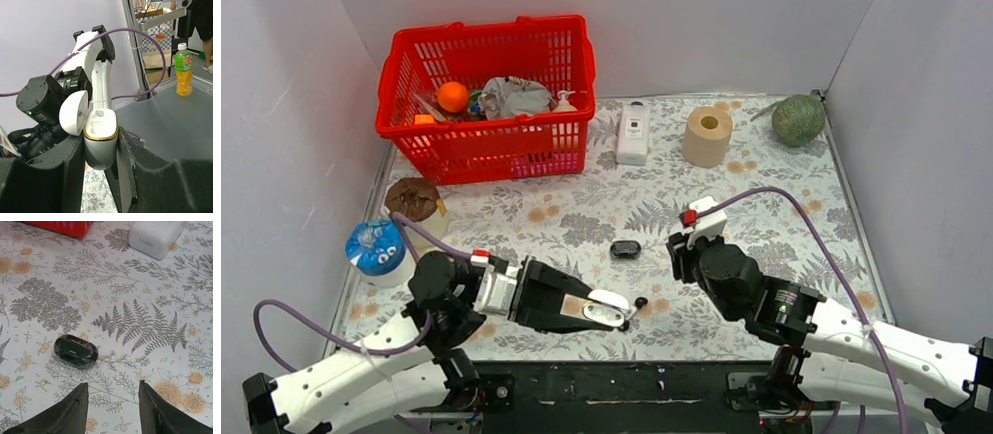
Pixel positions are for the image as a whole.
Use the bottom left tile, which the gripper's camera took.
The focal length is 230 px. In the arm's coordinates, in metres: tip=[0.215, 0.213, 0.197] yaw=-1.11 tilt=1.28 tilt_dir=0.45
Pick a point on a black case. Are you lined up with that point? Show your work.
Black case: pixel (76, 350)
Spot straight below the gripper: (109, 426)
Gap right in the picture ~ -0.049 m
Gap up in the picture ~ 0.100 m
Picture right, in the arm's axes = (cos(yaw), sin(yaw)) = (cos(-1.11), sin(-1.11)) = (0.445, -0.896)
Picture up, in the arm's axes = (-sin(yaw), cos(yaw)) = (0.896, 0.445)
Move = gap right * picture right + gap up * picture up = -0.049 * (0.445, -0.896) + 0.100 * (0.896, 0.445) = (0.068, 0.088) m
New position = tip + move = (0.215, 0.213) + (0.068, 0.088) = (0.283, 0.301) m
Length of the move = sqrt(0.068**2 + 0.088**2) = 0.111 m
Lined up (within 0.02 m)? 0.111 >= 0.02, so no
